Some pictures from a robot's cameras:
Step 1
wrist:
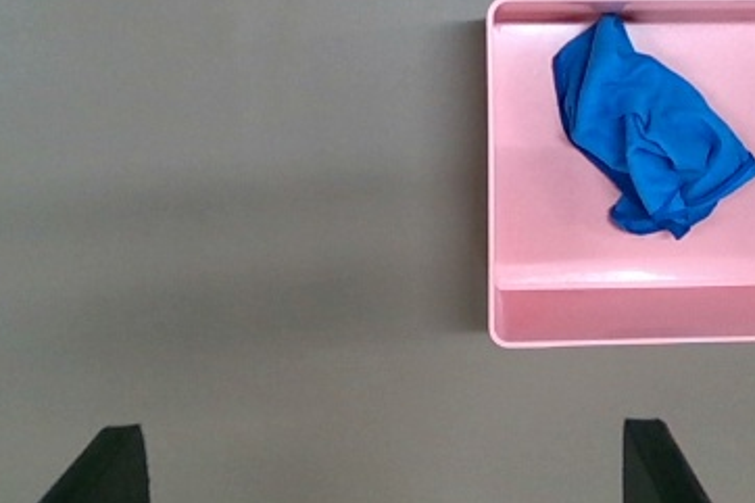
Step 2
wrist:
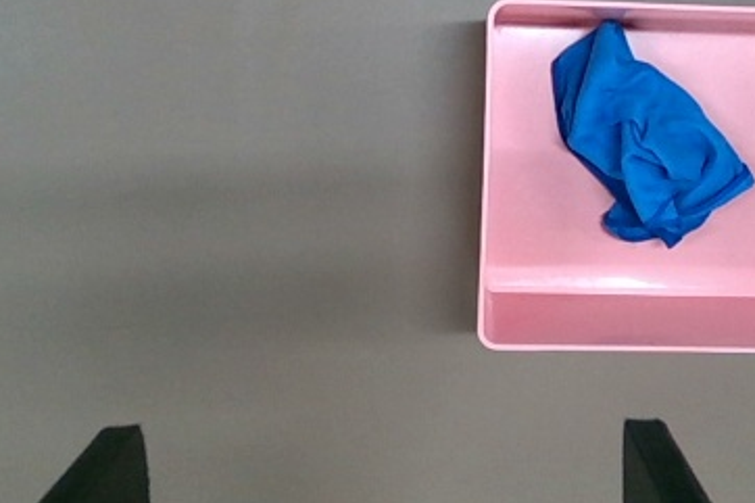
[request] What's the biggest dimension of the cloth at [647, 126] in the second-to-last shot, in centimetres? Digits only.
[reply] 16.9
